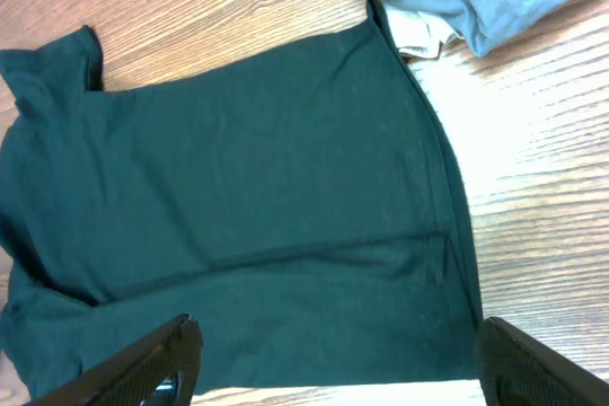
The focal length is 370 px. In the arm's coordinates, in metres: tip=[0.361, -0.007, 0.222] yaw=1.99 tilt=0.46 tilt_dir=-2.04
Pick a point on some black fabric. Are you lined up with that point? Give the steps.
Black fabric: pixel (236, 196)
Going straight down, the gripper lands at: (419, 223)
Offset right in the image ≈ -0.181 m
Offset up in the image ≈ 0.018 m
Image right, in the arm's axes = (cos(yaw), sin(yaw)) = (cos(1.99), sin(1.99)) = (-0.407, 0.913)
Image up, in the arm's axes = (-sin(yaw), cos(yaw)) = (-0.913, -0.407)
Move = offset right × image right + offset up × image up = -0.181 × (-0.407, 0.913) + 0.018 × (-0.913, -0.407) = (0.057, -0.173) m
Goal = tip + move = (0.361, -0.007) + (0.057, -0.173) = (0.418, -0.180) m
Distance to move = √(0.057² + (-0.173)²) = 0.182 m
Lined up (within 0.02 m)? 0.182 ≥ 0.02, so no
